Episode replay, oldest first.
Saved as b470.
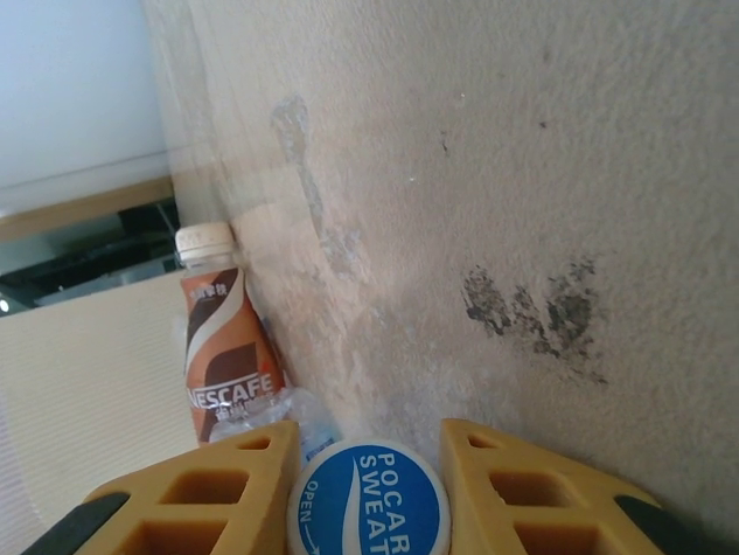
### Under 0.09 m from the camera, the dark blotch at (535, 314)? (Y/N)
Y.

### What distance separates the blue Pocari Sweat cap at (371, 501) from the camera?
0.081 m.

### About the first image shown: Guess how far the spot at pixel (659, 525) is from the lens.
0.057 m.

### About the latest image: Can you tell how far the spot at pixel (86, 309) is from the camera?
0.442 m.

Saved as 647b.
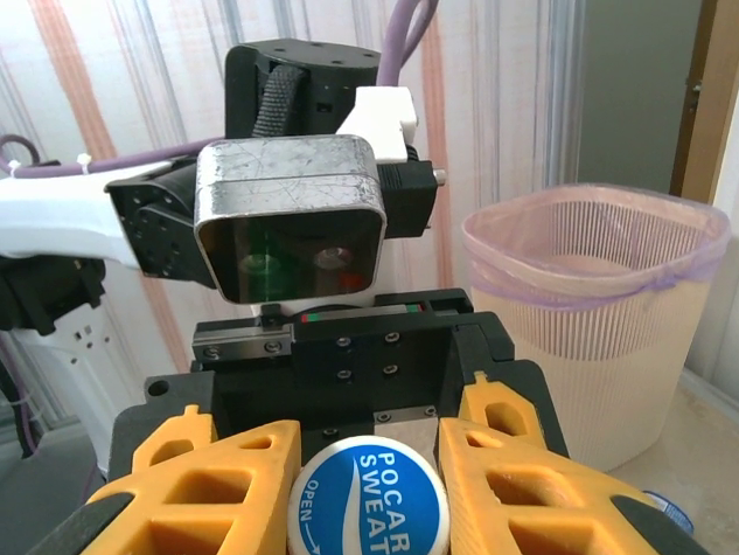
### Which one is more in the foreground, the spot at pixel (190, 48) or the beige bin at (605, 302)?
The beige bin at (605, 302).

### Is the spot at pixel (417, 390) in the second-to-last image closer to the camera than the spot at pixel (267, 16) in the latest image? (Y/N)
Y.

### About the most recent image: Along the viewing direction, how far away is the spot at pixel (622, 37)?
2.200 m.

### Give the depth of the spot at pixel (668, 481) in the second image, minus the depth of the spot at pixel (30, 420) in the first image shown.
0.173 m.

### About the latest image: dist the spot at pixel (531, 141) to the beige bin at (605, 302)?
0.503 m.

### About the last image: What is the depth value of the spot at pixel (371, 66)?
0.179 m.

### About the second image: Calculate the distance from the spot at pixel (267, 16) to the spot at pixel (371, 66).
0.576 m.

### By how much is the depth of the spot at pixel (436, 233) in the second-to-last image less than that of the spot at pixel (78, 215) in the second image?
0.196 m.

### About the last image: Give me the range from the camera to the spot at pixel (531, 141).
0.851 m.

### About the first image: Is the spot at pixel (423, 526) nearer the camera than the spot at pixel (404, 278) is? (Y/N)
Y.

